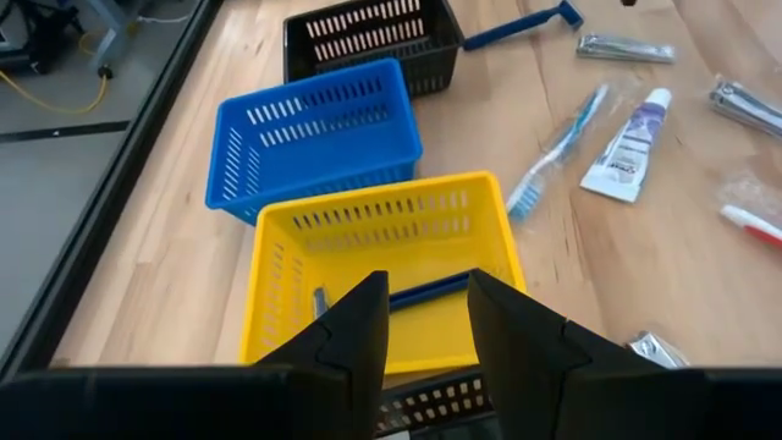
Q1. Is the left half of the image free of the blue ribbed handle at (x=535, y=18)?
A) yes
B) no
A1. A

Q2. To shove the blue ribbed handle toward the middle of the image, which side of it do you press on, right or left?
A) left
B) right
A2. B

